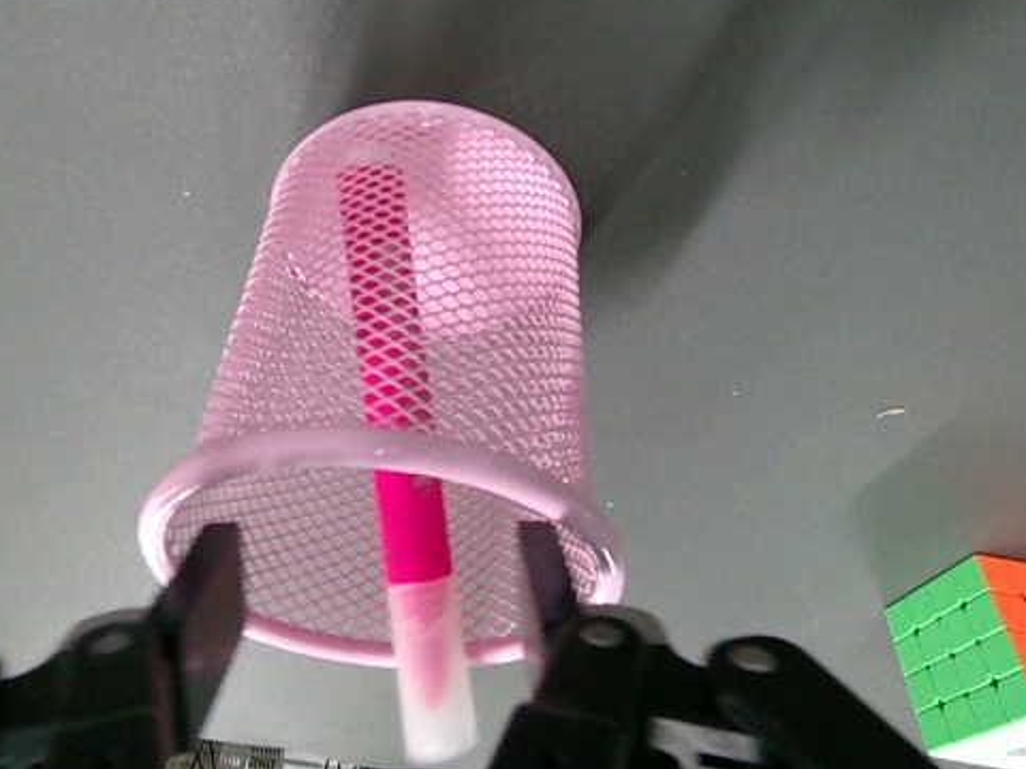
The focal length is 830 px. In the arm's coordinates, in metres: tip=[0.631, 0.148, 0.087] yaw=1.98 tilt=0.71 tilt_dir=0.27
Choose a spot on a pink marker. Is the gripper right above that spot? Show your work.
Pink marker: at (432, 688)
Where the gripper would land: (382, 581)
Offset right in the picture ≈ 0.011 m
Offset up in the picture ≈ -0.014 m
Picture right, in the arm's axes = (cos(yaw), sin(yaw)) = (cos(1.98), sin(1.98)) = (-0.398, 0.917)
Picture up, in the arm's axes = (-sin(yaw), cos(yaw)) = (-0.917, -0.398)
Move = offset right * picture right + offset up * picture up = 0.011 * (-0.398, 0.917) + (-0.014) * (-0.917, -0.398) = (0.008, 0.016) m
New position = tip + move = (0.631, 0.148) + (0.008, 0.016) = (0.639, 0.164) m
Length of the move = sqrt(0.008^2 + 0.016^2) = 0.018 m
Lined up (within 0.02 m)? 0.018 < 0.02, so yes
